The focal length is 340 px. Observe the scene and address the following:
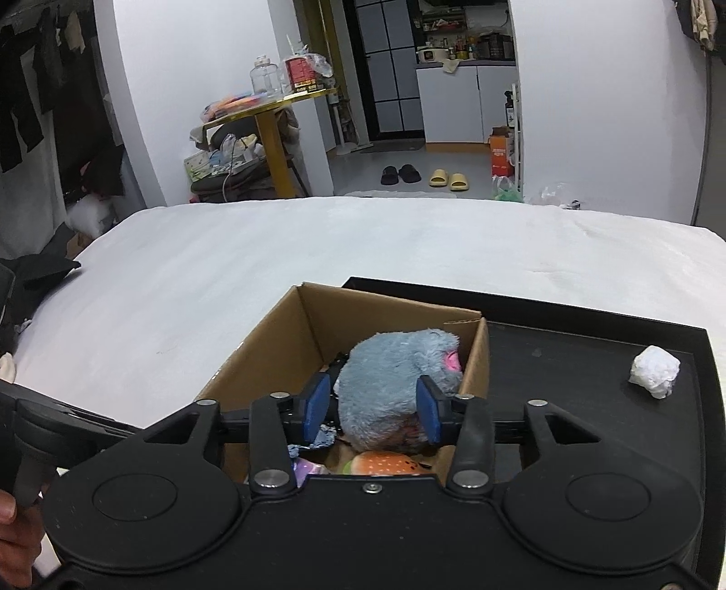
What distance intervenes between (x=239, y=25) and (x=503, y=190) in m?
1.458

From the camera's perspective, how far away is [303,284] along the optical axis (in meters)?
0.246

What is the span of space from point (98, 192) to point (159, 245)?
5.076 feet

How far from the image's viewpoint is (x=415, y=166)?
6.812ft

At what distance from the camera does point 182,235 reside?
27.64 inches

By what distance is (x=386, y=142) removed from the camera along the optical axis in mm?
2802

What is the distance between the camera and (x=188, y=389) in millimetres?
308

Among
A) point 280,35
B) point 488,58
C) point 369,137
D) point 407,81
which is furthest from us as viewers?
point 369,137

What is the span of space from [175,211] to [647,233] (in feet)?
3.703

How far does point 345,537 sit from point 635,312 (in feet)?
1.216

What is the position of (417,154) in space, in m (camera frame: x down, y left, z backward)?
(-1.050, -0.351, -2.311)

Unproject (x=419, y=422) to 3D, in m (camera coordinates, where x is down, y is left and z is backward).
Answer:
(0.071, -0.028, -0.182)

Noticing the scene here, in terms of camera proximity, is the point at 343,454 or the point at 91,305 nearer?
the point at 343,454

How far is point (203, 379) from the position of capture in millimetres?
319

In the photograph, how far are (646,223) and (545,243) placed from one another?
0.215 m

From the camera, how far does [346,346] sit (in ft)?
0.859

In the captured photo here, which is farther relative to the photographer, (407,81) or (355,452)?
(407,81)

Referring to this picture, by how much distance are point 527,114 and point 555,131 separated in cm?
12.5

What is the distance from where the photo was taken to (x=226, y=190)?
123.8 cm

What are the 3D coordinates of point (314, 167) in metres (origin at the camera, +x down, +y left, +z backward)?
(-0.674, 0.282, -1.650)

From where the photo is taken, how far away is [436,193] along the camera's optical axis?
1.653m

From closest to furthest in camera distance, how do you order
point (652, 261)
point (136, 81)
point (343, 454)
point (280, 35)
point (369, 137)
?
point (343, 454) < point (652, 261) < point (136, 81) < point (280, 35) < point (369, 137)

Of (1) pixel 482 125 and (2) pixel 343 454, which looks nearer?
(2) pixel 343 454
